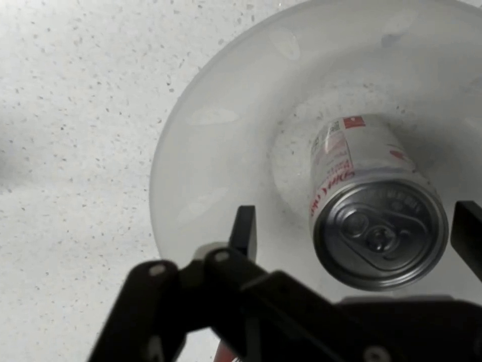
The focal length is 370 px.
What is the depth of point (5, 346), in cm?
35.1
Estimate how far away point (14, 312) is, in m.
0.333
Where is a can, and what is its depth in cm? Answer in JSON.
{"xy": [376, 212], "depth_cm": 15.8}
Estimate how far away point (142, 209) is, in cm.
28.0
